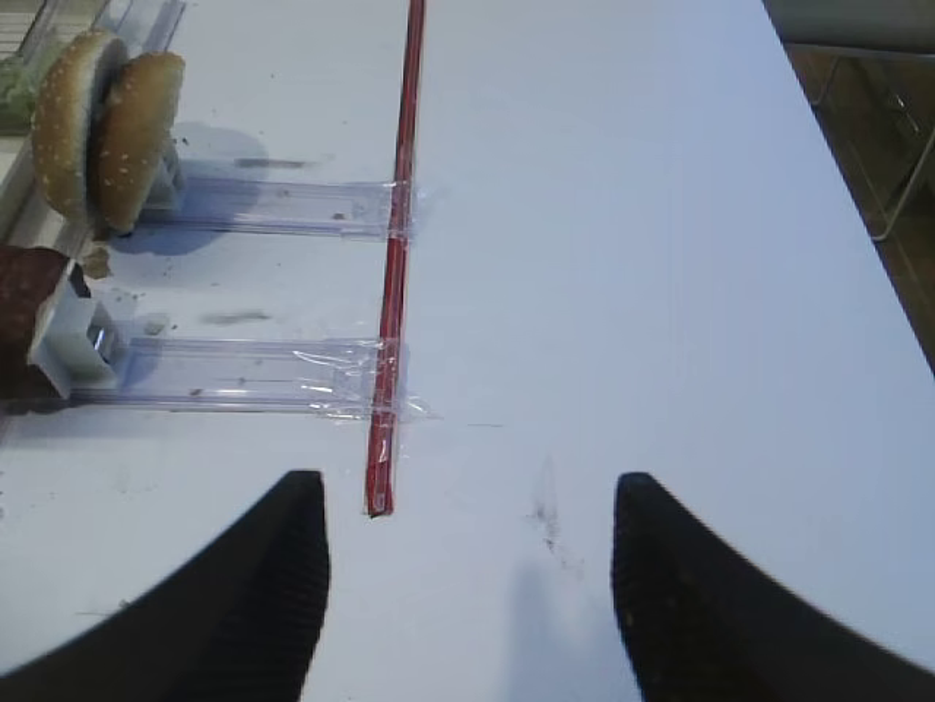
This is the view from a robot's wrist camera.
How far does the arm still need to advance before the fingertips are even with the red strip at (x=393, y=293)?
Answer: 24.6 cm
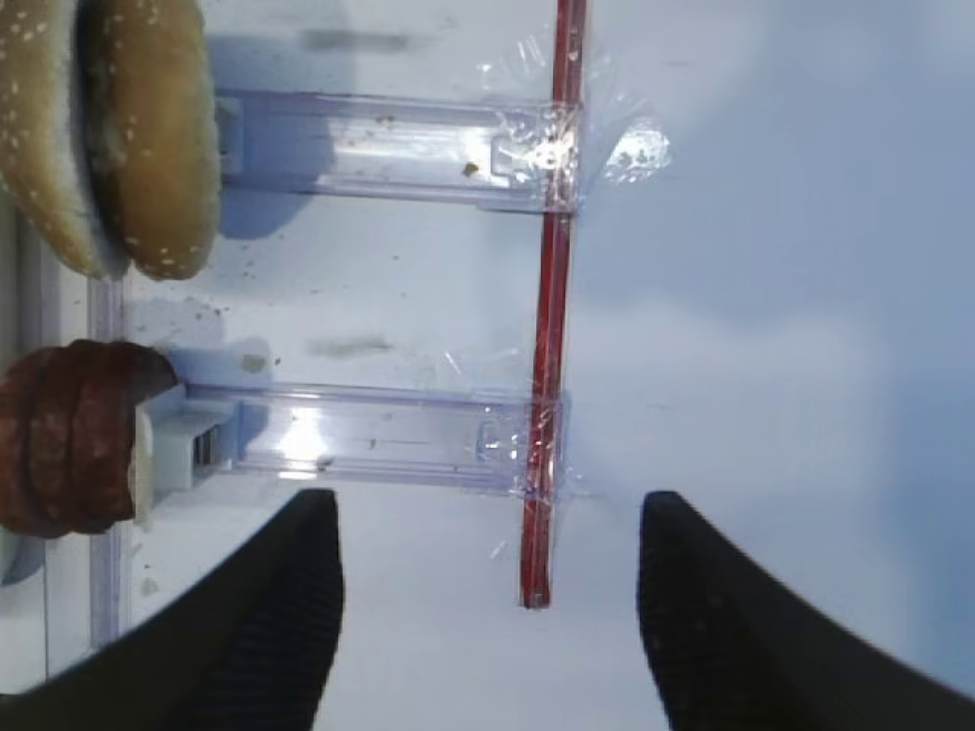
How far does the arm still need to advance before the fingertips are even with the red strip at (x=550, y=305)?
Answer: 16.5 cm
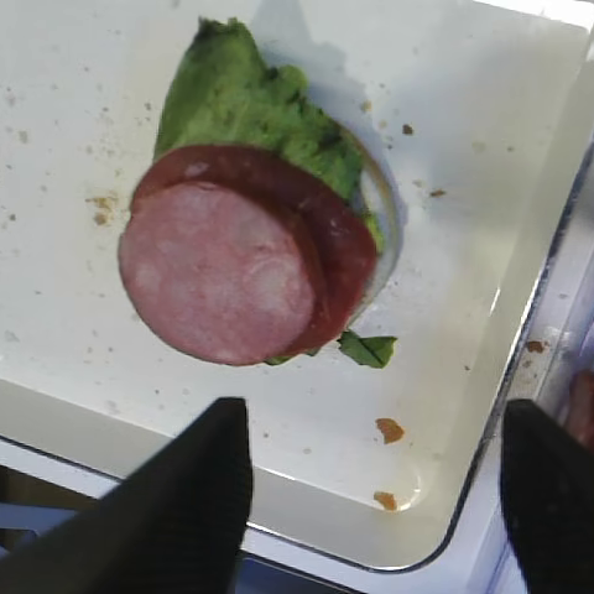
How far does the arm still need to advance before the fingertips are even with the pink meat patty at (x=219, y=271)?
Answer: 7.8 cm
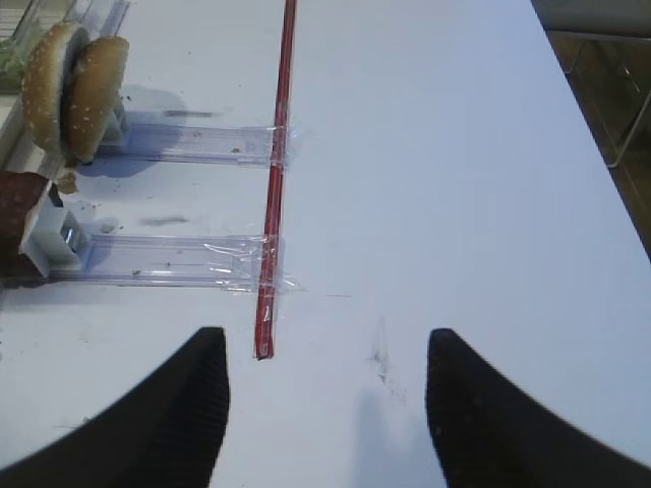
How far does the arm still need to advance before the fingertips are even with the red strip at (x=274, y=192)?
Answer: 25.5 cm
